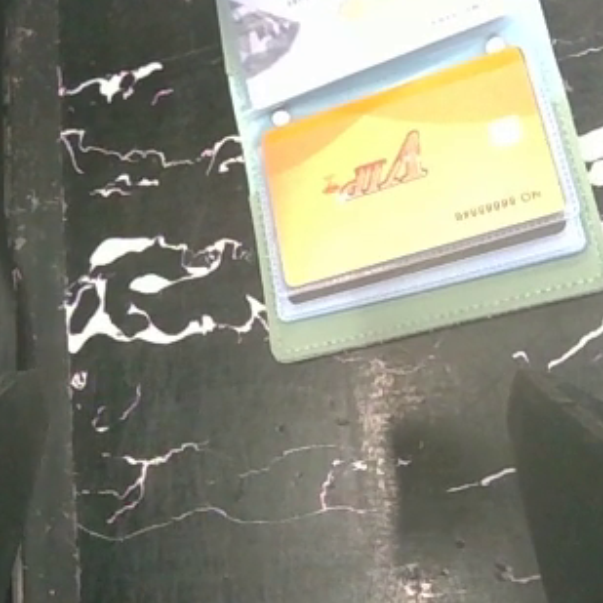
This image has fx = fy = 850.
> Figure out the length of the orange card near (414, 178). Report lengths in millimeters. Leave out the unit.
86
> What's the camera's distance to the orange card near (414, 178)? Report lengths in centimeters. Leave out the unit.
25.6
